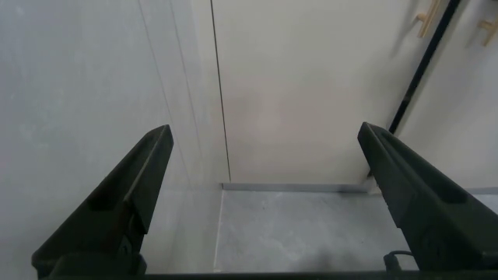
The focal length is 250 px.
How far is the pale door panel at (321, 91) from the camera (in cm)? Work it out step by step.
True size ≈ 38.1 cm
Opposite edges: (222, 91), (405, 91)
Size in pixels = 405 - 222 = 183 px
Distance = focal length * true size / size in pixels = 250 * 38.1 / 183 = 52.0 cm
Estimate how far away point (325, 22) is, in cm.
43.0
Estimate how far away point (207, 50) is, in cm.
45.8
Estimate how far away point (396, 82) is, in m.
0.511
